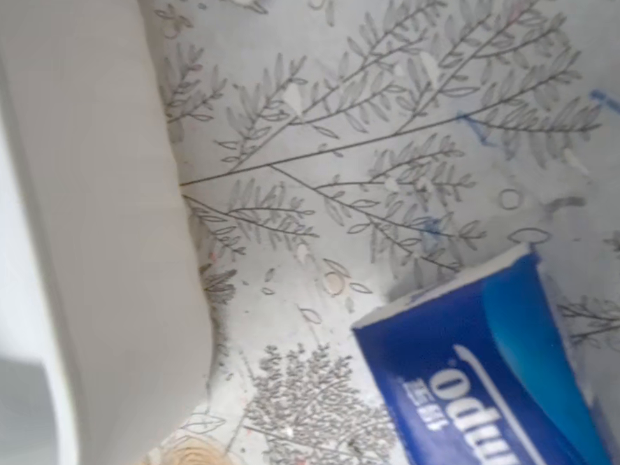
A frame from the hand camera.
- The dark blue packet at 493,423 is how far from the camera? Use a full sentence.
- Relative to the camera, the dark blue packet at 493,423 sits at a depth of 4.1 inches.
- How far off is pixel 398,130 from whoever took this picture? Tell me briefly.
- The camera is separated from pixel 398,130 by 5.5 inches.
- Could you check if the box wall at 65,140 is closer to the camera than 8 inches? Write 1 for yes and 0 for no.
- 1
